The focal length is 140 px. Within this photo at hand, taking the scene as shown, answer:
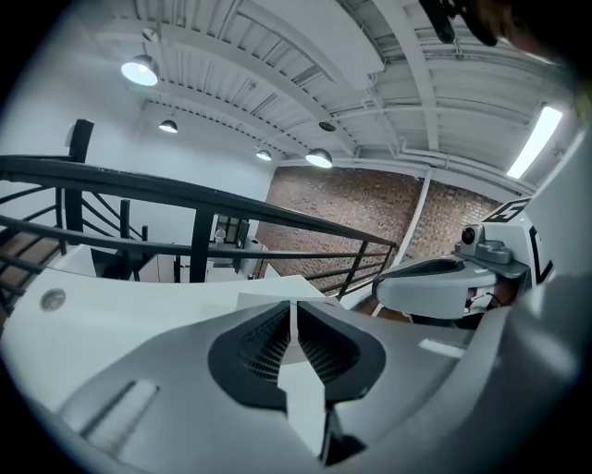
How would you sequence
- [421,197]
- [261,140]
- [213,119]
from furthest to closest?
[261,140] → [213,119] → [421,197]

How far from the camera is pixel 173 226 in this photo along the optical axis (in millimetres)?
4519

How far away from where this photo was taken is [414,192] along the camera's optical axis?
7.318 feet

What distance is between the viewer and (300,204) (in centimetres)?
471.9

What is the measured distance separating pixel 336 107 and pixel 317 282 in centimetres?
419.2

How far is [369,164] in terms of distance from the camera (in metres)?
2.940

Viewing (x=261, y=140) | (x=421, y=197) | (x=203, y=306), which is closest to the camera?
(x=203, y=306)

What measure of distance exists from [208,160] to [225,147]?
82.9 centimetres

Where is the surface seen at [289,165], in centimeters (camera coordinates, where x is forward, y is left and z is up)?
(538.6, 22.4, 288.7)

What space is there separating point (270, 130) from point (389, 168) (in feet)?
11.345

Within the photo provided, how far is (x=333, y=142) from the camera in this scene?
3501 millimetres

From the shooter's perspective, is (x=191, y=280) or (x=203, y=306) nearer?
(x=203, y=306)

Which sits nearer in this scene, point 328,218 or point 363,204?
point 363,204

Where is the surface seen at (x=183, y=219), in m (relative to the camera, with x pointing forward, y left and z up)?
(4.720, 4.469, 0.628)

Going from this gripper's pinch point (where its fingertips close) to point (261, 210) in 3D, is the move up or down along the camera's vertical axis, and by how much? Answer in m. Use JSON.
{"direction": "up", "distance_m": 0.152}

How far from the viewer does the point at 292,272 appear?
4.697m

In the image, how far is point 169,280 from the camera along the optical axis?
4.075m

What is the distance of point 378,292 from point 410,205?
3.185 meters

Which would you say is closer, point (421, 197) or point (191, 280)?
point (191, 280)

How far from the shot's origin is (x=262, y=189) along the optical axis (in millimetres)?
6277

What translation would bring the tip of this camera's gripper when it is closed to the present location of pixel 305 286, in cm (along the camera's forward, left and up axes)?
(38.2, -2.9, -13.3)

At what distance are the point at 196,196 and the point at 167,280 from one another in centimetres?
603.0

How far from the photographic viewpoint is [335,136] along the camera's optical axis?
2.631 m

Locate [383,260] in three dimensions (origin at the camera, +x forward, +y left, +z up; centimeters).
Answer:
(265.3, -185.6, -53.0)

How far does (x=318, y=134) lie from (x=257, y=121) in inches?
70.59

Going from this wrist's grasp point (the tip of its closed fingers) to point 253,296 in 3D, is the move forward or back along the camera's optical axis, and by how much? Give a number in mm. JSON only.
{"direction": "forward", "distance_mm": 155}

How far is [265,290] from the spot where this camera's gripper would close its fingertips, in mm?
332
